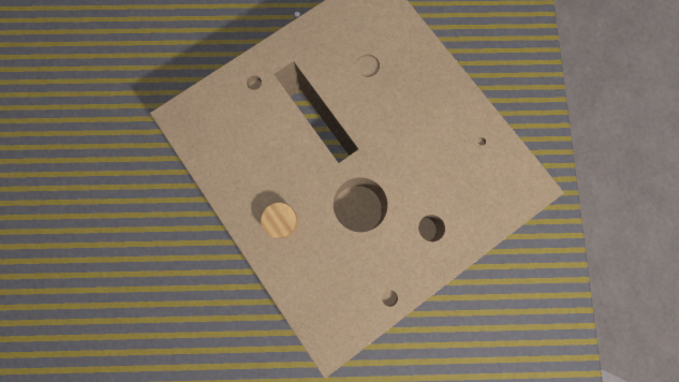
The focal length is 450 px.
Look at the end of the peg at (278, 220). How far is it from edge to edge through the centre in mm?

20

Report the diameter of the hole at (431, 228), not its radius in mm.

16

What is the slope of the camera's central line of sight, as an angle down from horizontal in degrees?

83

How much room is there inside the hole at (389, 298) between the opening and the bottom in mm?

6

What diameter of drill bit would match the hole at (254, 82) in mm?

10

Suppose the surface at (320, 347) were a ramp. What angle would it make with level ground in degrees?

0

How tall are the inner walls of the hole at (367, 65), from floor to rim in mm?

3

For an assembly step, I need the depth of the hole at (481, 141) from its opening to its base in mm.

4

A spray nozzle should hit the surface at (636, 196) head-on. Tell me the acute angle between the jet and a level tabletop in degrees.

0

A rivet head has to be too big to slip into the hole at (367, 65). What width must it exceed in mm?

16

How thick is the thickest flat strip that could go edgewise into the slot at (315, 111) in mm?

16

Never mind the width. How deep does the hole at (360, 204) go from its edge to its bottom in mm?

40

